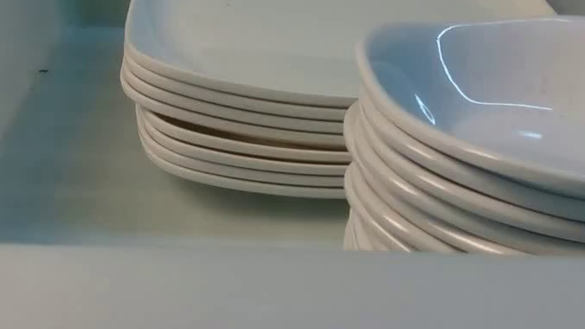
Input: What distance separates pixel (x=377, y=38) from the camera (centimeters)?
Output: Somewhere near 24.6 centimeters.
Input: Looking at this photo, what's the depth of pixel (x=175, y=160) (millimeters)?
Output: Approximately 376 millimeters.
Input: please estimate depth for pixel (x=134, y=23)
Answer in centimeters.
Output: That's 37.5 centimeters.
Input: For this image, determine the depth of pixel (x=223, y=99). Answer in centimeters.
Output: Looks like 35.4 centimeters.
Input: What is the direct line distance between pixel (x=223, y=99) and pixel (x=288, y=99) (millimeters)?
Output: Close to 29 millimeters.
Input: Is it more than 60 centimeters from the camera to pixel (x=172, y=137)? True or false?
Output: false
